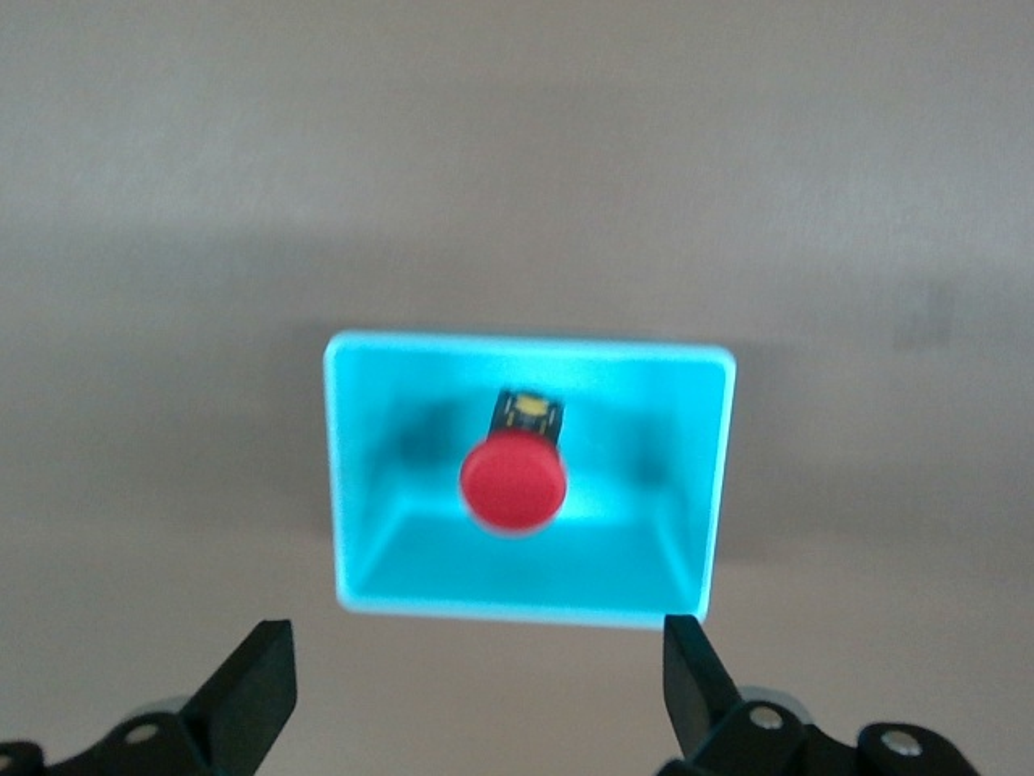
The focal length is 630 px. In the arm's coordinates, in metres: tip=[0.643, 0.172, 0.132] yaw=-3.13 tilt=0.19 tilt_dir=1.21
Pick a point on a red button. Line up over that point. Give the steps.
Red button: at (511, 476)
Going straight down, the gripper lands at: (504, 524)
Offset right in the image ≈ 0.002 m
Offset up in the image ≈ 0.018 m
Image right, in the arm's axes = (cos(yaw), sin(yaw)) = (cos(-3.13), sin(-3.13)) = (-1.000, -0.012)
Image up, in the arm's axes = (-sin(yaw), cos(yaw)) = (0.012, -1.000)
Move = offset right × image right + offset up × image up = 0.002 × (-1.000, -0.012) + 0.018 × (0.012, -1.000) = (-0.002, -0.018) m
Target = tip + move = (0.643, 0.172) + (-0.002, -0.018) = (0.641, 0.154) m
Distance to move = √((-0.002)² + (-0.018)²) = 0.018 m
Lined up before the move (within 0.02 m)? 0.018 < 0.02, so yes
